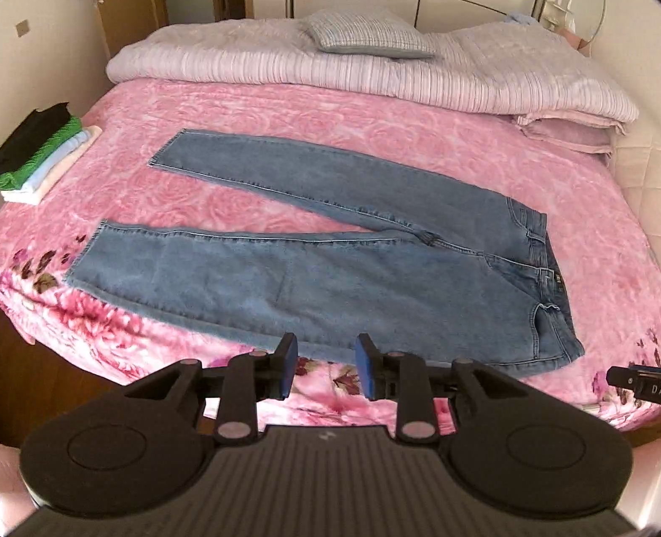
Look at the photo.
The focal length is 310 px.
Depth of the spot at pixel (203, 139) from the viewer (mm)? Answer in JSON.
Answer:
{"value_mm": 689}
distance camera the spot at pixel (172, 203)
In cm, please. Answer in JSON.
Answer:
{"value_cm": 57.8}
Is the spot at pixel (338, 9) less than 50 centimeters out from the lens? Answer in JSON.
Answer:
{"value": false}
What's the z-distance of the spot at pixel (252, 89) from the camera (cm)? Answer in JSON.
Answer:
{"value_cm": 82.8}
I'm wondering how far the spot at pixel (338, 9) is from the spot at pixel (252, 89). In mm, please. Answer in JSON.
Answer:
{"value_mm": 435}
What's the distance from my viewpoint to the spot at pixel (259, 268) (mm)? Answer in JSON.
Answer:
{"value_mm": 494}
